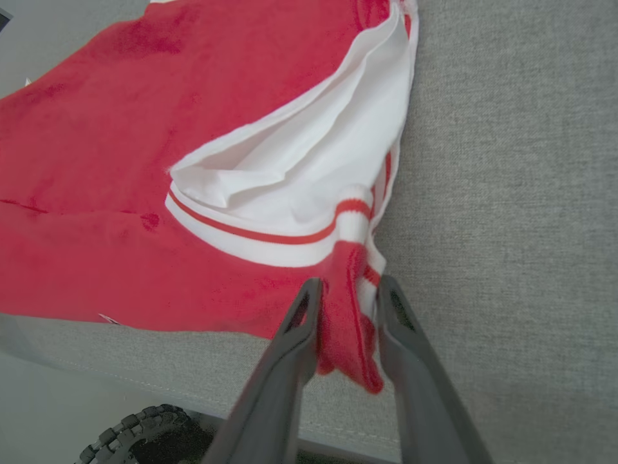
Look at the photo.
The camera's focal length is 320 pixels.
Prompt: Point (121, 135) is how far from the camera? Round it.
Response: 0.22 metres

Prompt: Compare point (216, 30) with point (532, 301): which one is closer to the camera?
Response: Point (532, 301)

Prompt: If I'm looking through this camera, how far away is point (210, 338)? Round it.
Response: 0.18 metres

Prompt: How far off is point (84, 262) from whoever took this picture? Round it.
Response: 0.22 metres

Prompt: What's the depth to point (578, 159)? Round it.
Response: 0.10 metres

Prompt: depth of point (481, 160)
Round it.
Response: 0.12 metres

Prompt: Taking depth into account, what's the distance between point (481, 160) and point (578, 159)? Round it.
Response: 0.03 metres

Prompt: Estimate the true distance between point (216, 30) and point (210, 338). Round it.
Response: 0.18 metres

